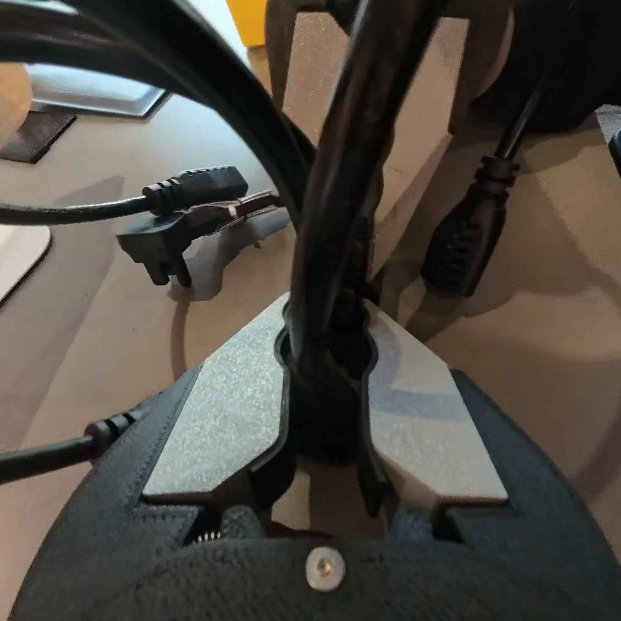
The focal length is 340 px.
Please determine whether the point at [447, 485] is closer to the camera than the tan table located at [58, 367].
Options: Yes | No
Yes
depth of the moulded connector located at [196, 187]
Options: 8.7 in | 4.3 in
8.7 in
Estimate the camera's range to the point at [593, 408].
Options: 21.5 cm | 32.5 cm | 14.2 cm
14.2 cm
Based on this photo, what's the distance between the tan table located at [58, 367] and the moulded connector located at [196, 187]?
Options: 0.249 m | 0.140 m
0.140 m
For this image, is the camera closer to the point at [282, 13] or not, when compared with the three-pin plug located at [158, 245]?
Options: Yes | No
Yes
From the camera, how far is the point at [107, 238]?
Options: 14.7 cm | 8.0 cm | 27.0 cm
27.0 cm
